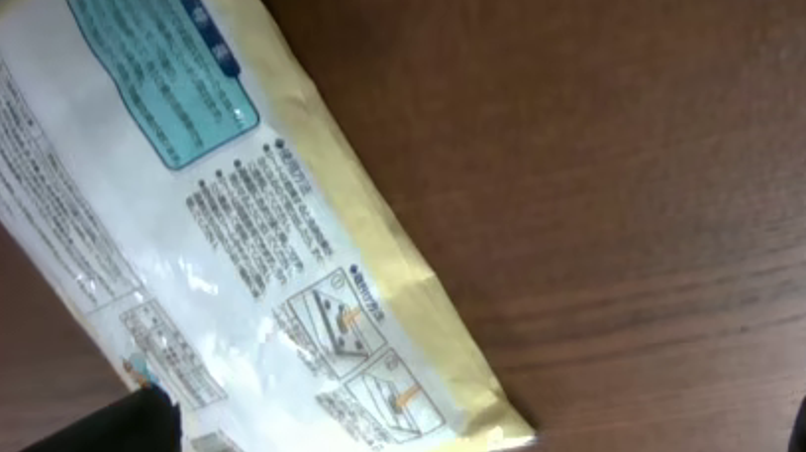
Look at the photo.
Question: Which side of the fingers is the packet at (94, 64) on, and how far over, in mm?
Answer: Left: 115 millimetres.

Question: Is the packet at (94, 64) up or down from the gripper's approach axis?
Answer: Up.

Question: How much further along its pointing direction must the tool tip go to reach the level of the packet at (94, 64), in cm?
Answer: 11.5 centimetres.

